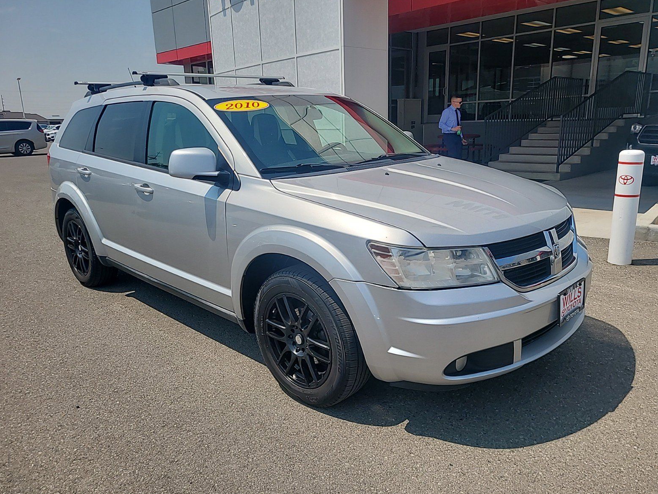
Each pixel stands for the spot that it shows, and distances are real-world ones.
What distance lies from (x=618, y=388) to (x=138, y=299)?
4011mm

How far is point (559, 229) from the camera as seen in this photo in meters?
3.02

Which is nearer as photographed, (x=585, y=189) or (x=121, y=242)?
(x=121, y=242)

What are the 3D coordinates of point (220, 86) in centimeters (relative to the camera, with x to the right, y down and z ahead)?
(-85, -126, 414)

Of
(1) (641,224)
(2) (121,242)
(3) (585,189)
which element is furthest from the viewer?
(3) (585,189)

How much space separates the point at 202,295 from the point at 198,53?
70.5ft

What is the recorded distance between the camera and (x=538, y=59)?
16.1 m

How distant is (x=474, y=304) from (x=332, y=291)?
728 mm

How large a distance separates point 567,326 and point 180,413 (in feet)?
7.57

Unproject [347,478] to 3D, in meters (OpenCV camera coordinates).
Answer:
(0.09, 1.09, 2.46)

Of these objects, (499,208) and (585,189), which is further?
(585,189)

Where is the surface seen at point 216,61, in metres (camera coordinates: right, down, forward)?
(-2.92, -4.82, 13.68)

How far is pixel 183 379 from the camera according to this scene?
135 inches

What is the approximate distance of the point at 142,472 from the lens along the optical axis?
2.54 m

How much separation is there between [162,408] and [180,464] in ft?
1.90

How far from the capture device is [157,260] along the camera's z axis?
4.01 metres

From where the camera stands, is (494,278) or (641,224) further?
(641,224)

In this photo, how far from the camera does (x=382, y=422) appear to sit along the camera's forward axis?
2905 millimetres

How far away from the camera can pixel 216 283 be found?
3499 mm

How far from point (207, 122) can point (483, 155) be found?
1204cm

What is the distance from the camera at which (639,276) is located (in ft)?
16.6

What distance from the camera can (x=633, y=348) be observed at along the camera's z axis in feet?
11.9

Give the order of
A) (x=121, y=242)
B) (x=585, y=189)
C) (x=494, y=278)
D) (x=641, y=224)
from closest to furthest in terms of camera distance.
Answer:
(x=494, y=278)
(x=121, y=242)
(x=641, y=224)
(x=585, y=189)
